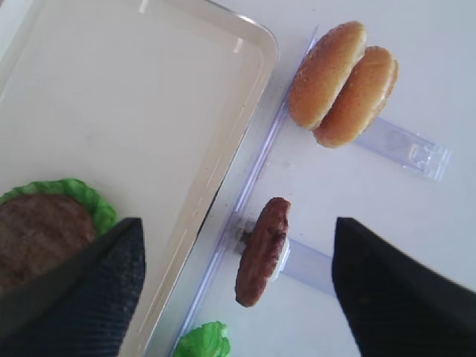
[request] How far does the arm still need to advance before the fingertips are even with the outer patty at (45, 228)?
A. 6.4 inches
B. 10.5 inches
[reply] A
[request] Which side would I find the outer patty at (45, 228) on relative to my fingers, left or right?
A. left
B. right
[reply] A
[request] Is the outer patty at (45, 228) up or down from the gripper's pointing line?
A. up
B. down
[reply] B
